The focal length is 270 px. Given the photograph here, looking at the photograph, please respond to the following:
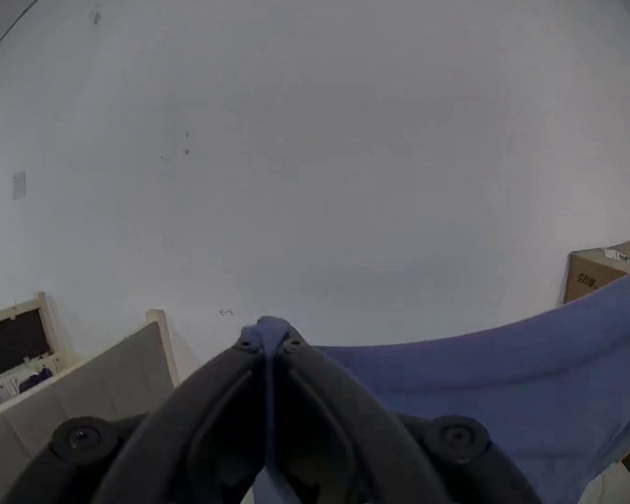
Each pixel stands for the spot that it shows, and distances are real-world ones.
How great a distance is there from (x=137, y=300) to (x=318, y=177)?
81.1 centimetres

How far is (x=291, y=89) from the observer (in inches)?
27.09

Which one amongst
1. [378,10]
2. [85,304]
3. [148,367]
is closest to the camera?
[378,10]

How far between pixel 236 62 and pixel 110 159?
0.607 meters

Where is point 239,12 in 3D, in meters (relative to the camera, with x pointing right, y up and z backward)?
(-0.221, 0.806, -0.634)

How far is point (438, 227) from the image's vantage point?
73.8 centimetres

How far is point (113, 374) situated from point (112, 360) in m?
0.044

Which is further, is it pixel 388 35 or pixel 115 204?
pixel 115 204

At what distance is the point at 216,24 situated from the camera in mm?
647

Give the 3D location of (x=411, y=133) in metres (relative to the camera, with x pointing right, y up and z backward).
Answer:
(0.287, 0.325, -0.690)

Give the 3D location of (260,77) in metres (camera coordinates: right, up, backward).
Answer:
(-0.152, 0.530, -0.685)

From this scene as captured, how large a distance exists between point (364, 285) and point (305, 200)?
11.91 inches

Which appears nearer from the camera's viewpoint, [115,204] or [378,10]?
[378,10]

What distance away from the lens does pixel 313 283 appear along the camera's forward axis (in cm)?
79.8

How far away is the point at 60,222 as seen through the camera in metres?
0.847

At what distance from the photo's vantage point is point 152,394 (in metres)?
0.727

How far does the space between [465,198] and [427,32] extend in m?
0.533

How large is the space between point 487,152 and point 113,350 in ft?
4.110

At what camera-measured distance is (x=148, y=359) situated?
74.5 centimetres

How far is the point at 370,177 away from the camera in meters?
0.725

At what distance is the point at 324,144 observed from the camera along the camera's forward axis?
28.21 inches

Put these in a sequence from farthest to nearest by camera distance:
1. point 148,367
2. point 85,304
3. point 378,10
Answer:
point 85,304
point 148,367
point 378,10
